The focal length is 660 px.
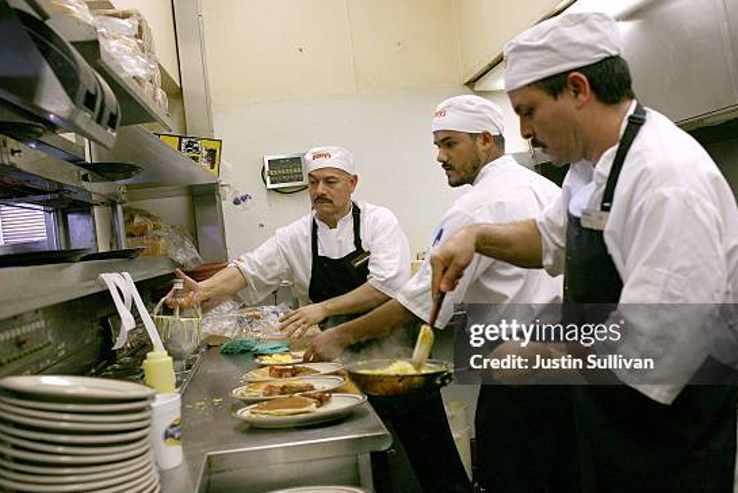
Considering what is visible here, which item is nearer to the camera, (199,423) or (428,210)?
(199,423)

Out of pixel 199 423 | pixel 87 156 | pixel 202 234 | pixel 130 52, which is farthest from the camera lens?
pixel 202 234

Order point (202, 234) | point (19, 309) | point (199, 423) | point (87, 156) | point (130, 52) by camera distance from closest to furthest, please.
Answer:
1. point (19, 309)
2. point (199, 423)
3. point (130, 52)
4. point (87, 156)
5. point (202, 234)

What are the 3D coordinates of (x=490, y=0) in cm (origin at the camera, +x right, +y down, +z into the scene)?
(75, -152, 408)

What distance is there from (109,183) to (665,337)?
2649mm

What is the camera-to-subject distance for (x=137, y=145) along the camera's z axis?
2549 millimetres

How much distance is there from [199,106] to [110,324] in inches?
95.6

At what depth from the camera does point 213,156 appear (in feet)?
13.8

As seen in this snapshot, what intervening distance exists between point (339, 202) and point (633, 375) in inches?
85.2

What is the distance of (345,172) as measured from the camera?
327 cm

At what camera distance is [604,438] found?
54.2 inches

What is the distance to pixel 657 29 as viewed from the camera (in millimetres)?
2938

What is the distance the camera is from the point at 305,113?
4660 millimetres

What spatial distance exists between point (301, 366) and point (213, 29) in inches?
127

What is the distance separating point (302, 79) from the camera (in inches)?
186

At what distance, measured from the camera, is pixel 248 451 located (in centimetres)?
137

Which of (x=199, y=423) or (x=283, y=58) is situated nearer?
(x=199, y=423)

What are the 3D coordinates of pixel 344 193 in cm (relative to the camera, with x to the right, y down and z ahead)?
(-12, -27, 328)

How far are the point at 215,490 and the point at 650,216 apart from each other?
40.9 inches

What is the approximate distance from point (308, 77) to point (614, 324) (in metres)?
3.81

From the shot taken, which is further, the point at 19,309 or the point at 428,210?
the point at 428,210

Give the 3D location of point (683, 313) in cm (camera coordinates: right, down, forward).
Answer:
(56, 12, 116)

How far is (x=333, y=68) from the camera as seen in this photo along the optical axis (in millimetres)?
4734
